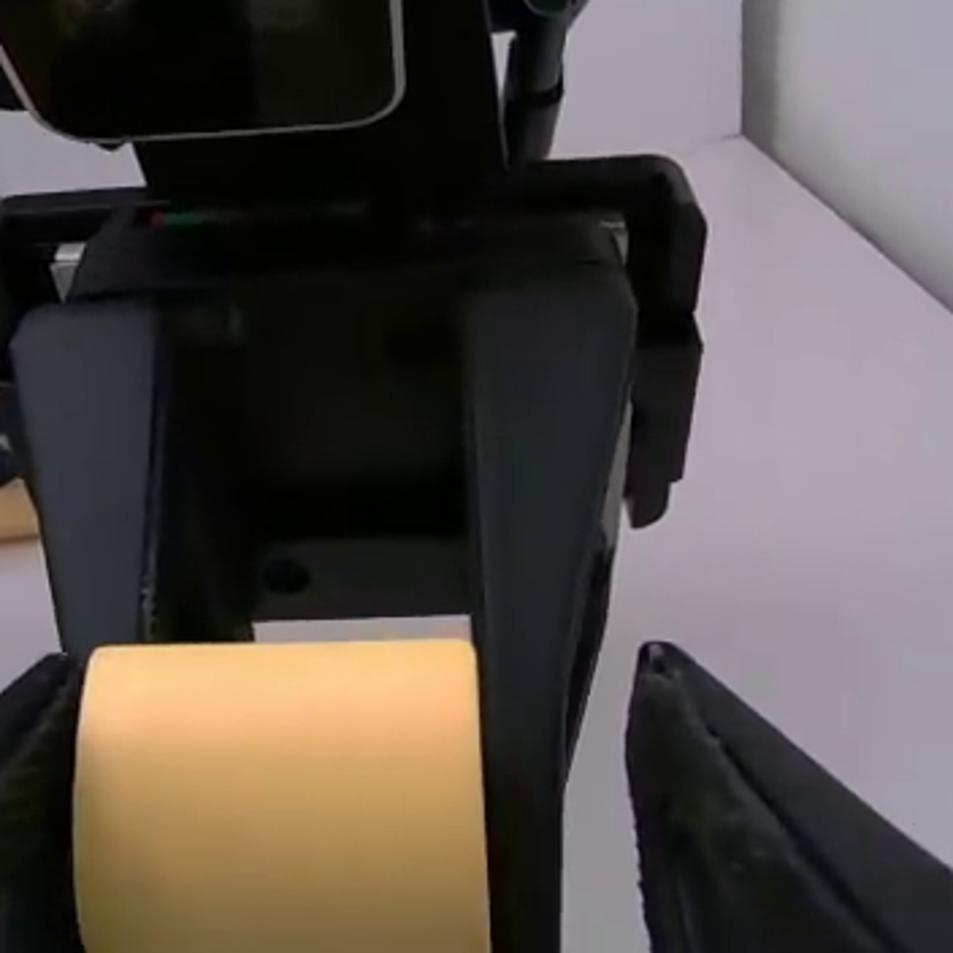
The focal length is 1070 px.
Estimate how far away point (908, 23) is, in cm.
64.2
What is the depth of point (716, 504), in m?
0.487
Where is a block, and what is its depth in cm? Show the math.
Position in the image: (282, 808)
Endpoints: (74, 797), (483, 797)
Apparent size = 483 - 74 = 409 px
Physical size ≈ 3.1 cm
Distance = focal length * physical size / apparent size = 1070 * 3.1 / 409 = 8.1 cm
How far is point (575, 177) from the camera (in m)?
0.145
